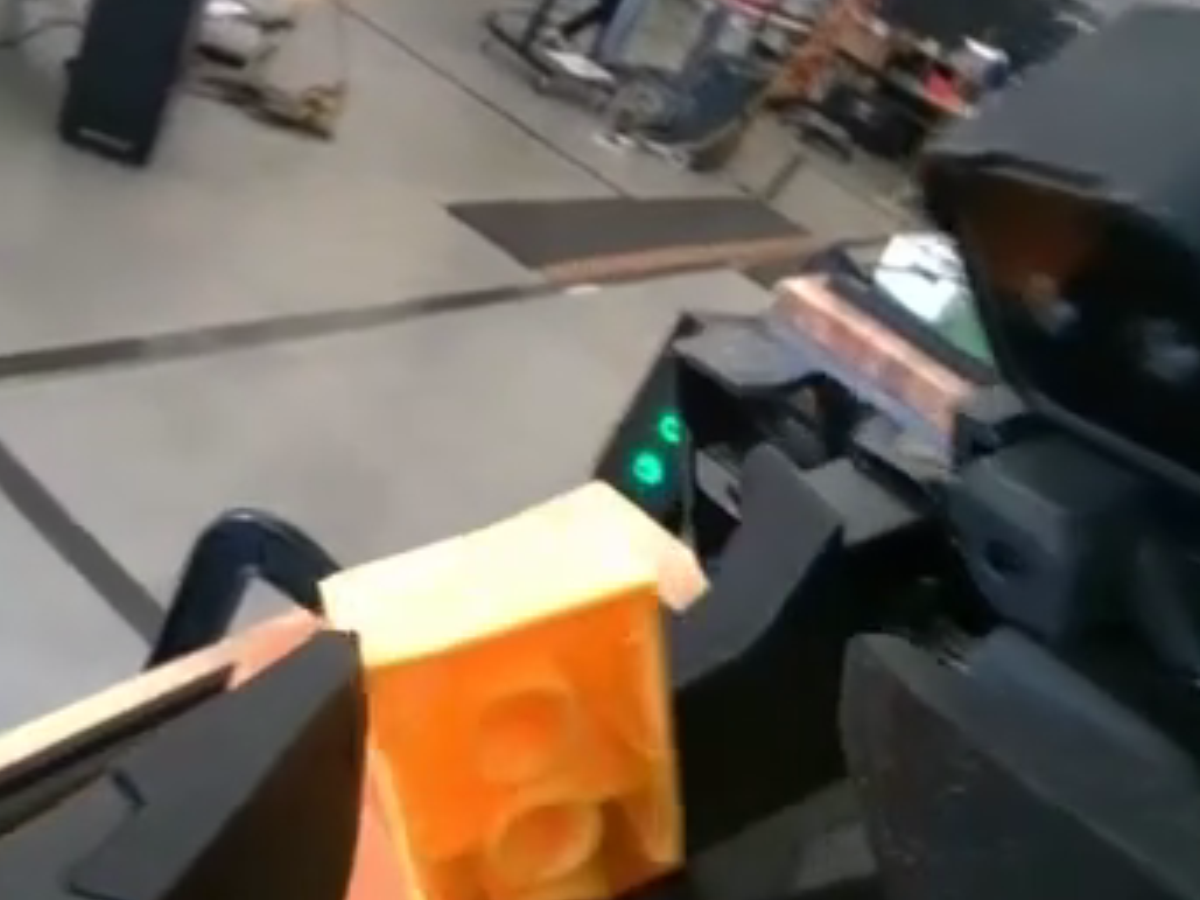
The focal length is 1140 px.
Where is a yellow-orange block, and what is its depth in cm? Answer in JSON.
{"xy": [505, 618], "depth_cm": 11.6}
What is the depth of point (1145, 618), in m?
0.150
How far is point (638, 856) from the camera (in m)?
0.134
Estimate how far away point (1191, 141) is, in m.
0.120
